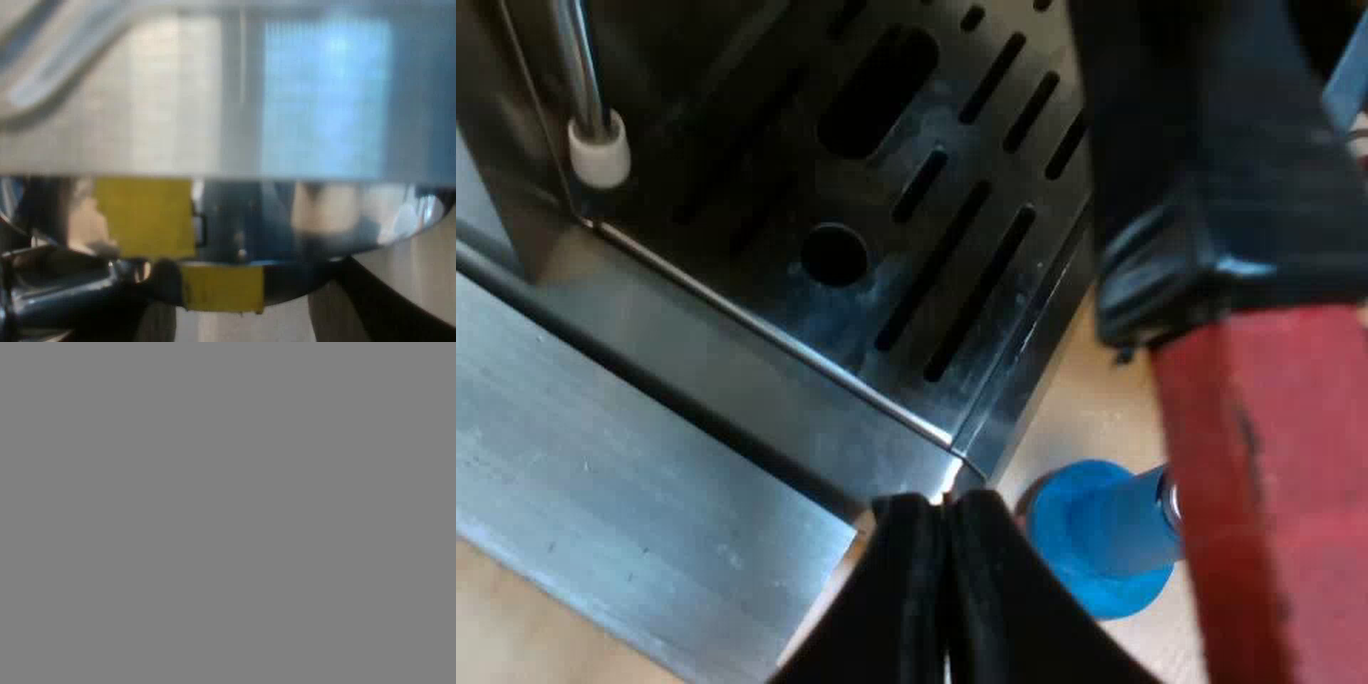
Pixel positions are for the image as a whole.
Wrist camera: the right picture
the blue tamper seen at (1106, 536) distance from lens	25.3 centimetres
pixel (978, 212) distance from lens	25.6 centimetres
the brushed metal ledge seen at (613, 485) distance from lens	20.9 centimetres
